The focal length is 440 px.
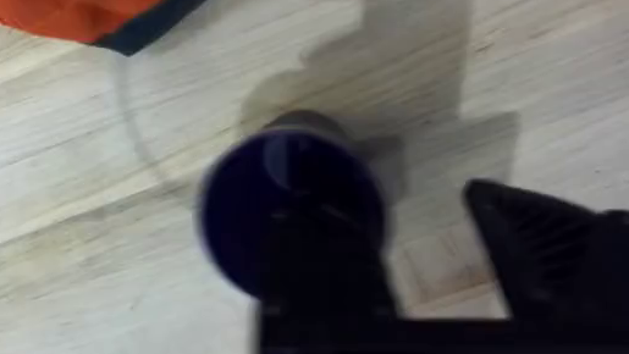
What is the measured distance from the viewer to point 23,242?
0.307 m

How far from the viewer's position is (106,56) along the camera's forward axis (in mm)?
267

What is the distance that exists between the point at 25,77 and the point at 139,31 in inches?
3.68

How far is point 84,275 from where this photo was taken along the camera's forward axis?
0.312m

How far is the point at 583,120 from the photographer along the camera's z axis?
0.261m

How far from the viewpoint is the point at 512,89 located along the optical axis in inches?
10.16

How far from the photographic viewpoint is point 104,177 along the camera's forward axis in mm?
290

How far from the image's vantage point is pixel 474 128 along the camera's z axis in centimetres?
26.6

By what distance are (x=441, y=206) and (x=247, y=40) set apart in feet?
0.516

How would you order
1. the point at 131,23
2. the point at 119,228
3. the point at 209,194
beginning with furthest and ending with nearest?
the point at 119,228 > the point at 131,23 > the point at 209,194

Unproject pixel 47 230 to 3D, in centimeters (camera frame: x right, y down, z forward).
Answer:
(-18.2, 3.6, 30.3)

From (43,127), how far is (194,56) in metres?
0.110

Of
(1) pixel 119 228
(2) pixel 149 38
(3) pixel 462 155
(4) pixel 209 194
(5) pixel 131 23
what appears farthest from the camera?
(1) pixel 119 228

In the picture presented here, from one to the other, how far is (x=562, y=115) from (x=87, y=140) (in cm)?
29.2

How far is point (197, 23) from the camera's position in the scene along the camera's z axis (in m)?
0.258

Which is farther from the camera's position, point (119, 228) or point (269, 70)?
point (119, 228)

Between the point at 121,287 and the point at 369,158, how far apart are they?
0.638 ft

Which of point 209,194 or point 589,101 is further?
point 589,101

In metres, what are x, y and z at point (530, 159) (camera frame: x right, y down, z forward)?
(0.131, -0.011, 0.270)

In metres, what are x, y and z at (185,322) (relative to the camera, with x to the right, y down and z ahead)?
(-0.092, 0.103, 0.319)

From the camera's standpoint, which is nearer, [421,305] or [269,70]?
[269,70]

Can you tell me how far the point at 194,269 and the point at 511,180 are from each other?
0.214 meters

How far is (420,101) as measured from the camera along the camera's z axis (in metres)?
0.263
